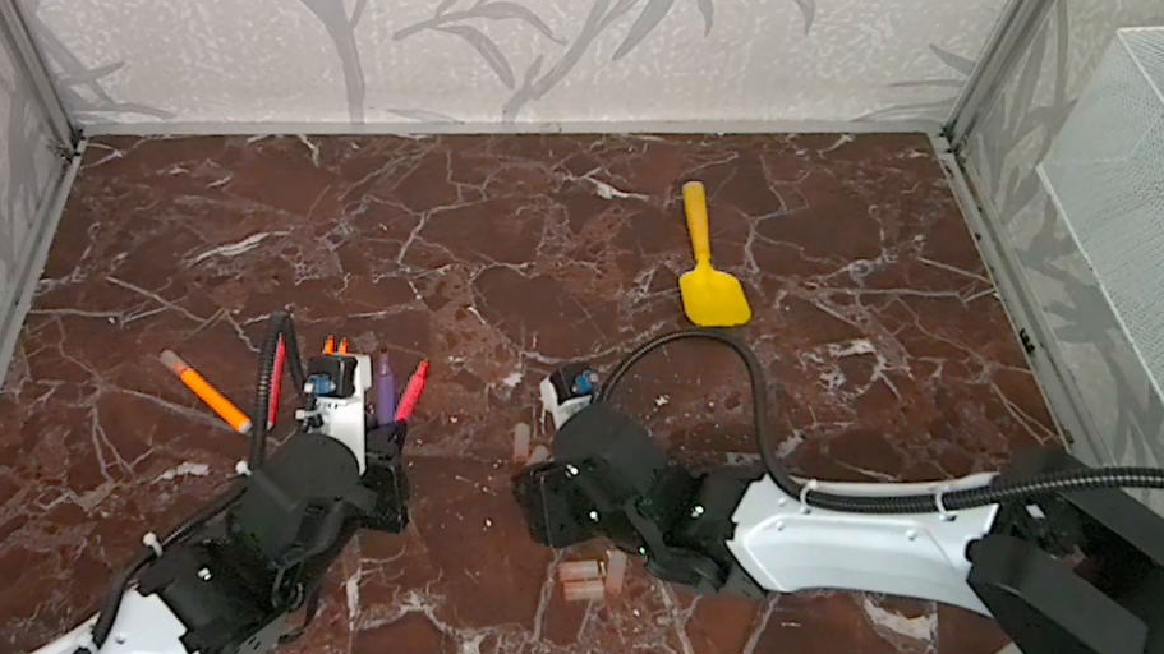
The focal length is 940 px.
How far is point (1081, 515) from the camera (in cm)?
50.3
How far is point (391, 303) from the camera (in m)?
1.068
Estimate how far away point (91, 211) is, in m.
1.158
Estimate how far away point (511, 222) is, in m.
1.144
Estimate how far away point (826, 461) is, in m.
0.951
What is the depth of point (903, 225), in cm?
114.7
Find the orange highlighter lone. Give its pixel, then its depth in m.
(233, 415), 0.967 m
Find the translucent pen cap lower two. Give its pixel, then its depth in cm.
(583, 577), 87.0 cm
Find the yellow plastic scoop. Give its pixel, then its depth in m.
(711, 296), 1.061 m
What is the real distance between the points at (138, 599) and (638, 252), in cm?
69.6
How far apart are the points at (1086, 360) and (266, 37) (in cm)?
102.2
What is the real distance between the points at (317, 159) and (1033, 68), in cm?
88.9
